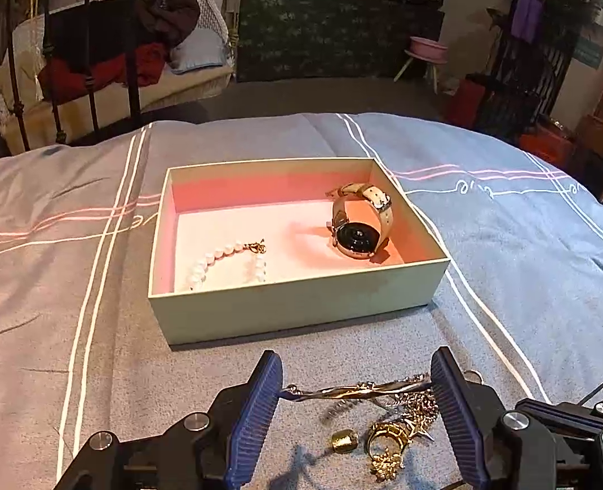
(1) distance camera the spot at pixel (299,63)
[feet] Just the number.
Solution: 7.7
(2) how far away is the spot at pixel (458,5) from the camera in this shot
[feet] Just the number.
Solution: 7.9
(3) i need the depth for the spot at pixel (399,96)
[feet] Just the number.
Solution: 7.8
